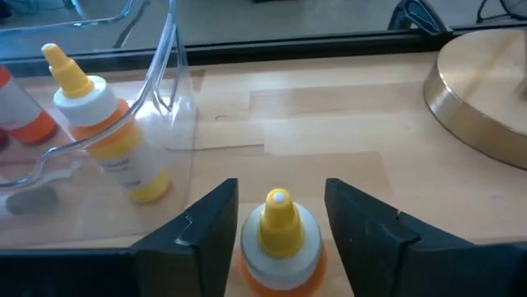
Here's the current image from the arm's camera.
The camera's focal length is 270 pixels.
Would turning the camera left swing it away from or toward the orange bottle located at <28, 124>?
toward
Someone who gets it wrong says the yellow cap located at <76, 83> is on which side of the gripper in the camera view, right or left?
right
